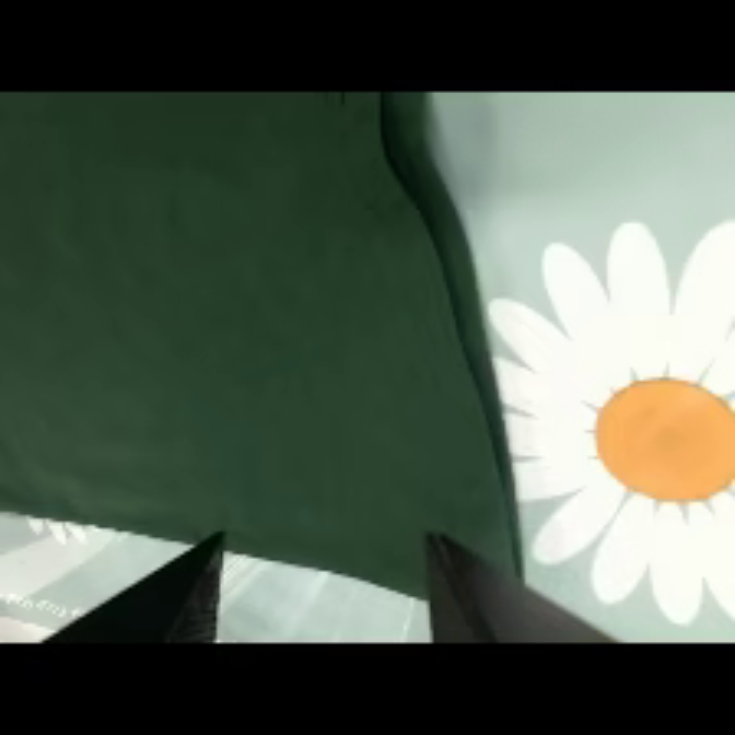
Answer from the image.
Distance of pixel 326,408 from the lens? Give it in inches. Its depth is about 11.0 in.
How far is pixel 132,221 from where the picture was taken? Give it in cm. I'd say 28.4 cm.
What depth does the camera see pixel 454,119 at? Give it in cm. Maybe 20.5 cm.
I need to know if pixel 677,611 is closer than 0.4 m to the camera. Yes.
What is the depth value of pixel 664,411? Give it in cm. It's roughly 21.3 cm from the lens.
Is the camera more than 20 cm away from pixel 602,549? Yes.
